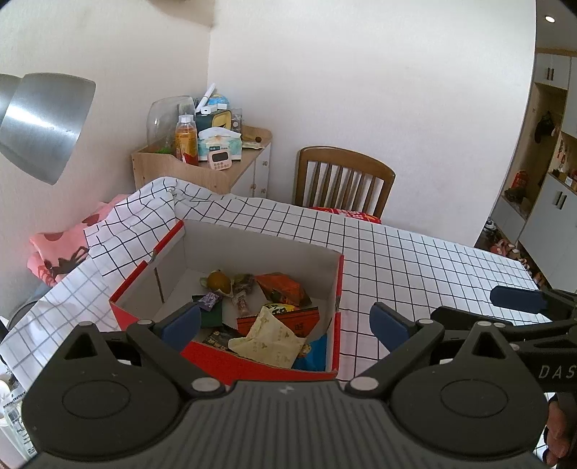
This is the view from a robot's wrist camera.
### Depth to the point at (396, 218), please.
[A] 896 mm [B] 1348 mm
B

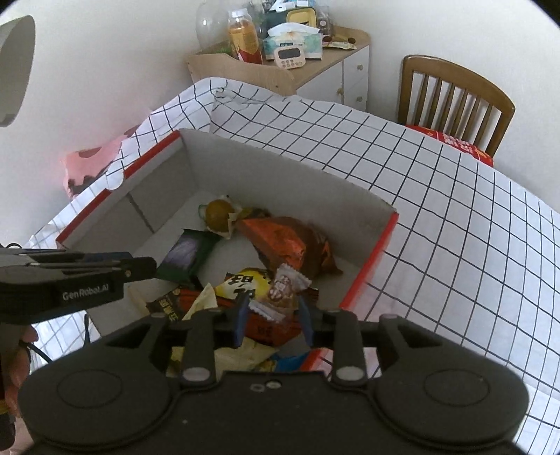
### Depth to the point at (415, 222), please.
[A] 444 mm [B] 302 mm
B

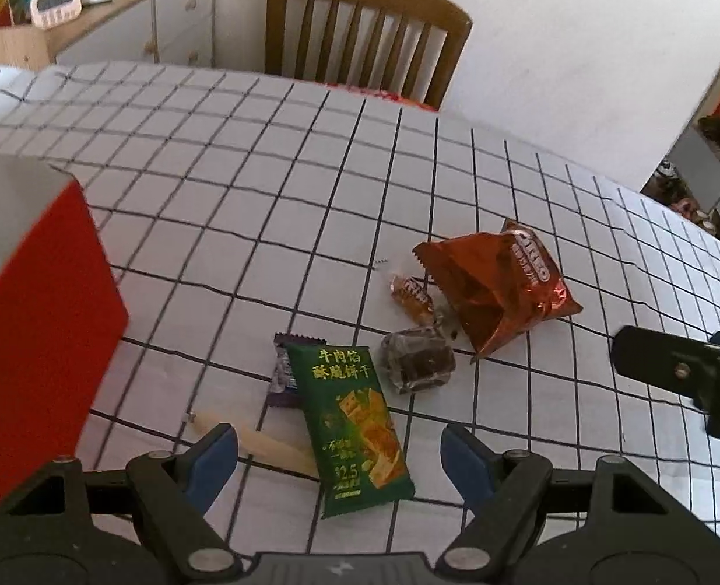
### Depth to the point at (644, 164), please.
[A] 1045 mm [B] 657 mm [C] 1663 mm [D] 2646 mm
A

